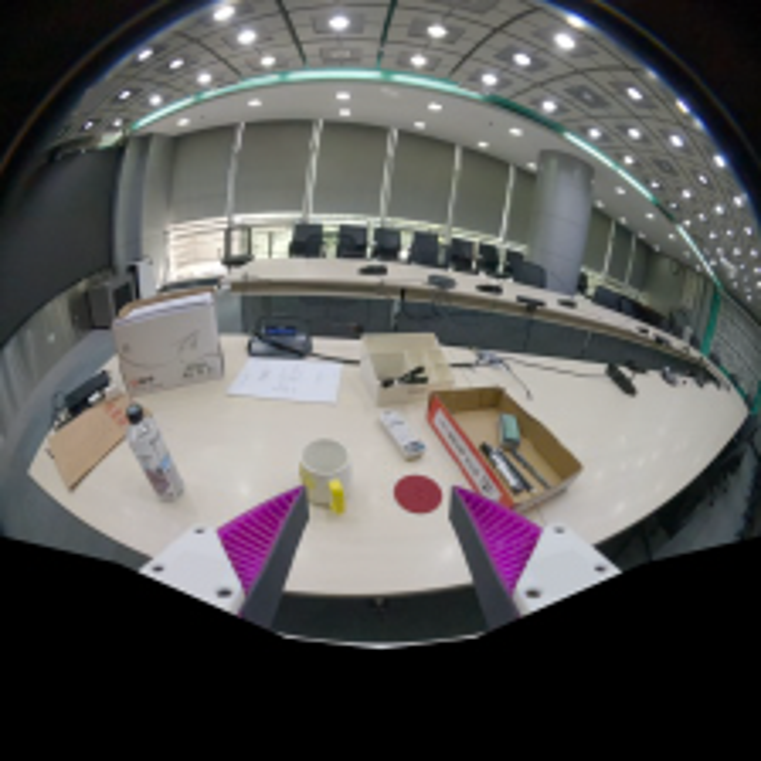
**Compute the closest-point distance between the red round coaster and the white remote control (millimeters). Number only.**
45

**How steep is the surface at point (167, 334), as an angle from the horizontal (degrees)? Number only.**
90

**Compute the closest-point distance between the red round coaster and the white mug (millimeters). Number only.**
93

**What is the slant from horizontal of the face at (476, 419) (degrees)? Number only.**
3

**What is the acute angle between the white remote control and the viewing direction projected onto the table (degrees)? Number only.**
27

